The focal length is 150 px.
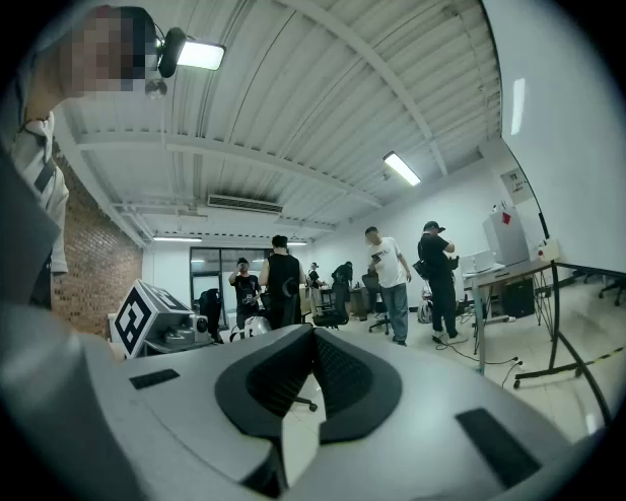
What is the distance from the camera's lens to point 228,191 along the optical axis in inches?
95.90

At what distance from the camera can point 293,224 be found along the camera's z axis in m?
3.99

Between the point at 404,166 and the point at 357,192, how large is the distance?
1.19m

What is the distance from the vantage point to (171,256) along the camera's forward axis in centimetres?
337.6

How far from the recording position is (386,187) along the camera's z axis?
3.07m

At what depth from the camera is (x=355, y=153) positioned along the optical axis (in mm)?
2090

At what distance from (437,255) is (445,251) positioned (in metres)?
0.11

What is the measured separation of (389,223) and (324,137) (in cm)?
258.2

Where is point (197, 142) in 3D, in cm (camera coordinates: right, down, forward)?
(-134.1, -125.7, 130.4)

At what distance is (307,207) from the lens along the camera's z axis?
354.8cm

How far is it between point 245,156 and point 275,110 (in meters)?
0.67

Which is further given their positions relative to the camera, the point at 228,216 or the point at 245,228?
the point at 245,228

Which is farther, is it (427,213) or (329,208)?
(329,208)

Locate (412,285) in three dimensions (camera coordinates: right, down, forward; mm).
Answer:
(2200, 774, 3001)

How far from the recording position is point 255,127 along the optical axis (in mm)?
1436

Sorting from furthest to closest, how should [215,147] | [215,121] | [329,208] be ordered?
[329,208]
[215,147]
[215,121]

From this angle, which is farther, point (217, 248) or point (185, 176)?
point (217, 248)

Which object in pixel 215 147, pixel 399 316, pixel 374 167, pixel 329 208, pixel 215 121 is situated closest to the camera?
pixel 215 121

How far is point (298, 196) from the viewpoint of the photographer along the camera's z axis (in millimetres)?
3032

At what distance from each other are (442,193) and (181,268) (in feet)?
21.78

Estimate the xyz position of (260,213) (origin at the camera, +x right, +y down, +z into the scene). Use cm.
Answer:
(-99.5, -70.0, 276.9)

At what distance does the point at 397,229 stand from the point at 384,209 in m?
0.64

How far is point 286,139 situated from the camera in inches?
66.86
